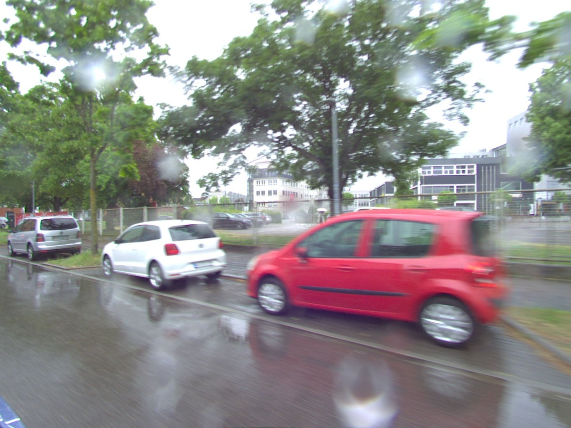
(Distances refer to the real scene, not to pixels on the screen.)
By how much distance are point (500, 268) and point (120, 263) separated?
7674 millimetres

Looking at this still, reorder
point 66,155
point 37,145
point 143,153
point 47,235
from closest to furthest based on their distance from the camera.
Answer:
point 47,235 < point 143,153 < point 66,155 < point 37,145

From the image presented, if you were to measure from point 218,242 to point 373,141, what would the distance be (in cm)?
956

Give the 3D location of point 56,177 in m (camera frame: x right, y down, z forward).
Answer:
(-14.97, -2.35, 22.43)

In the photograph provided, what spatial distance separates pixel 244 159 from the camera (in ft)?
49.1

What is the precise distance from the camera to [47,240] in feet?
41.9

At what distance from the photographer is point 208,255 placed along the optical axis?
25.4 ft

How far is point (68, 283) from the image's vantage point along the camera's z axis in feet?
43.2

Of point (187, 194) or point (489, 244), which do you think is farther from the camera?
point (187, 194)

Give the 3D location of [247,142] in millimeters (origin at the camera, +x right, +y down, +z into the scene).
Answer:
(-1427, -2579, 13031)

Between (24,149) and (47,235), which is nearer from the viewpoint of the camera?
(47,235)

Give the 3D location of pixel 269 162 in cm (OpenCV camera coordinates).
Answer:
(-69, -215, 1535)

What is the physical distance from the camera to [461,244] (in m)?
4.18

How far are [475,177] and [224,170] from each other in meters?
68.1

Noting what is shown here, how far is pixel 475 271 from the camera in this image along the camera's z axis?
13.2ft

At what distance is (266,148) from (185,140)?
4951 mm

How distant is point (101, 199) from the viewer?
20.8m

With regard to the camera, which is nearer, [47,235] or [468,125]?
[47,235]

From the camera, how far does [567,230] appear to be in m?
7.50

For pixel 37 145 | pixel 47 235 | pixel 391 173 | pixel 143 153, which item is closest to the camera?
pixel 47 235

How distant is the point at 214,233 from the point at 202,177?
707 centimetres

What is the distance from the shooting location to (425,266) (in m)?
4.24

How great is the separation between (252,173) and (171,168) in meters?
9.62
